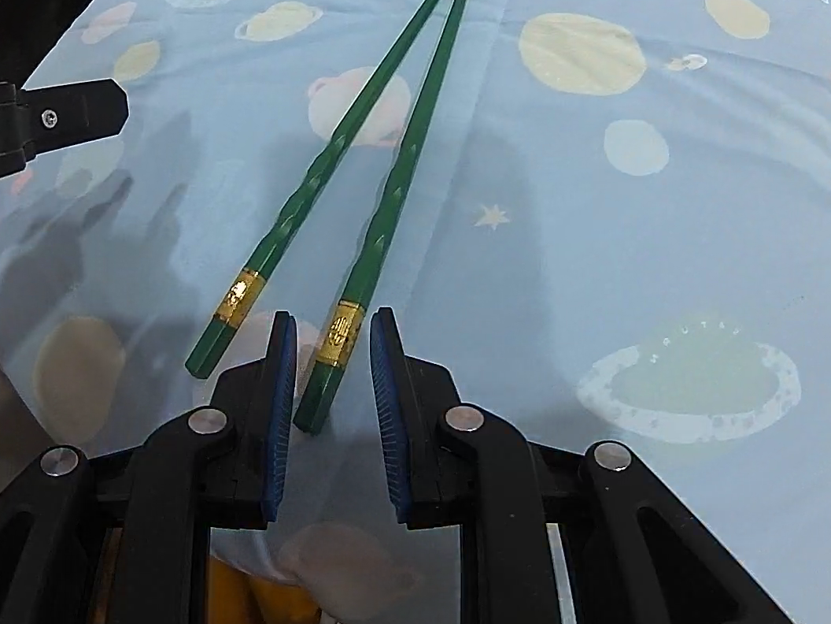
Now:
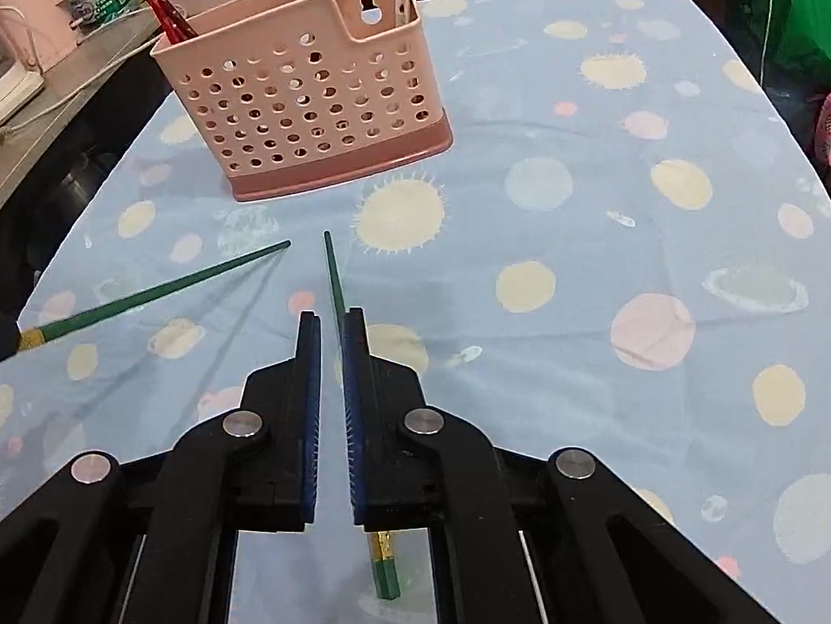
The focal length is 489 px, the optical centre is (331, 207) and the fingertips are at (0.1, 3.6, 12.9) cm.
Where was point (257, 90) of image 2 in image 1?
out of view
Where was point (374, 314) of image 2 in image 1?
[565, 4]
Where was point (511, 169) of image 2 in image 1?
out of view
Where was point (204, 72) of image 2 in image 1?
out of view
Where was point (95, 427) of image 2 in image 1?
[143, 131]
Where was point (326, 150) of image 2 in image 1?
out of view
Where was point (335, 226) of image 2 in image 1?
out of view
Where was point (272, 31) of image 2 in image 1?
out of view
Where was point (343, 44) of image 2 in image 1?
out of view
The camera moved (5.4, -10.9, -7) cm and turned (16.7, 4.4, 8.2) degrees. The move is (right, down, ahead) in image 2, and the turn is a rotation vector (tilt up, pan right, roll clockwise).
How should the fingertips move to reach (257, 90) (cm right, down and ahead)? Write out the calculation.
Same point in image 1: out of view, so can't triangulate
Estimated depth ≈ 33.1 cm
Right of the camera ≈ -5.1 cm
Down from the camera ≈ -8.1 cm
Offset = (right, down, depth) - fingertips = (-5.1, -8.1, 33.1) - (0.1, 3.6, 12.9) = (-5.2, -11.7, 20.2) cm
Would closing now pinch that exact spot? no
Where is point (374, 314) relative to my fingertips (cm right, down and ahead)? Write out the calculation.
Same point in image 1: (565, 4)
Lens distortion: too large to triangulate
Estimated depth ≈ 28.5 cm
Right of the camera ≈ 2.6 cm
Down from the camera ≈ 6.4 cm
Offset = (right, down, depth) - fingertips = (2.6, 6.4, 28.5) - (0.1, 3.6, 12.9) = (2.5, 2.8, 15.6) cm
Would closing now pinch that exact spot? no
